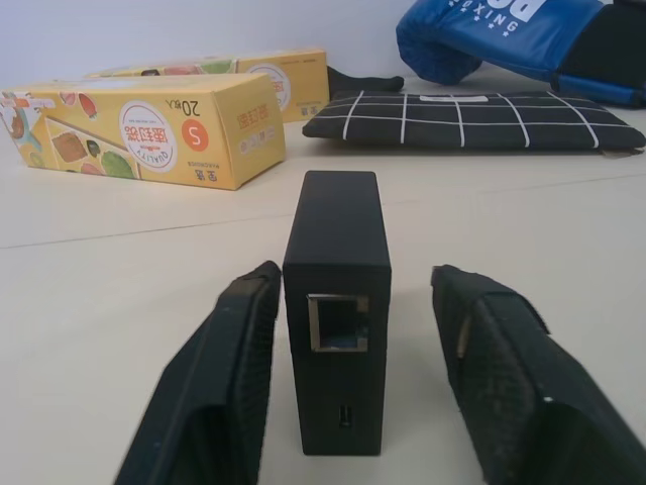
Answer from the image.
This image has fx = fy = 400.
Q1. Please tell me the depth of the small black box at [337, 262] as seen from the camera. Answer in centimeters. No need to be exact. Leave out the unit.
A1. 8

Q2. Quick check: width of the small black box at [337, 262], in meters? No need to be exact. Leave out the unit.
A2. 0.02

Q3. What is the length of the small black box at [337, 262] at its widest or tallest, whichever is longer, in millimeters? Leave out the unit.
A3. 81

